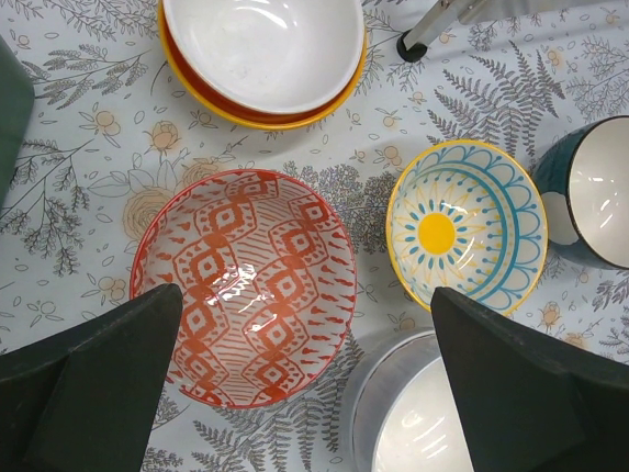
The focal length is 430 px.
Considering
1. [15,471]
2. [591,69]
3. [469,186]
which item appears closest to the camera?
[15,471]

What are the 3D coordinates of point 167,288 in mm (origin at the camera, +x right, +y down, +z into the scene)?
(-47, 17, 138)

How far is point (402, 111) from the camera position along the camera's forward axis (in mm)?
335

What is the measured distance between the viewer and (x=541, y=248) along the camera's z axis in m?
0.298

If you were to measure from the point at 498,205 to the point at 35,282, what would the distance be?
0.317 m

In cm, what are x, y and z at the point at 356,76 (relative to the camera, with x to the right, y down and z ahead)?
(2.6, -10.0, 27.2)

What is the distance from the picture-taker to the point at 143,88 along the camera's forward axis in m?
0.286

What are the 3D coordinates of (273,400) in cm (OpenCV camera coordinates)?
(-2.0, 8.2, 21.4)

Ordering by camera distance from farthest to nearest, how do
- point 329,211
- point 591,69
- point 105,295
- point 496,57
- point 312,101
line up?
point 591,69
point 496,57
point 105,295
point 312,101
point 329,211

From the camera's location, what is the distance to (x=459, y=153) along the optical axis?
0.291 m

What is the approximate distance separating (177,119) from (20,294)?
14.8 centimetres

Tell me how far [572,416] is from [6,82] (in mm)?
271

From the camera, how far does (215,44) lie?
0.276 m

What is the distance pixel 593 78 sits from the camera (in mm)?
387

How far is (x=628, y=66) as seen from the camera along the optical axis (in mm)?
399

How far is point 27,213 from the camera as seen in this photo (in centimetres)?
26.3

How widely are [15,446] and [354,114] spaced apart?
0.297 metres

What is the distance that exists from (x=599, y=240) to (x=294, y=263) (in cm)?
24.8

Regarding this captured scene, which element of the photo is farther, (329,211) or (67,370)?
(329,211)

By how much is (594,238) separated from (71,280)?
0.382 meters

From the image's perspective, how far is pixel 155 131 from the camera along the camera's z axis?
0.286 metres

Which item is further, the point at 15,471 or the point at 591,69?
the point at 591,69

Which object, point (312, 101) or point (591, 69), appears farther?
point (591, 69)
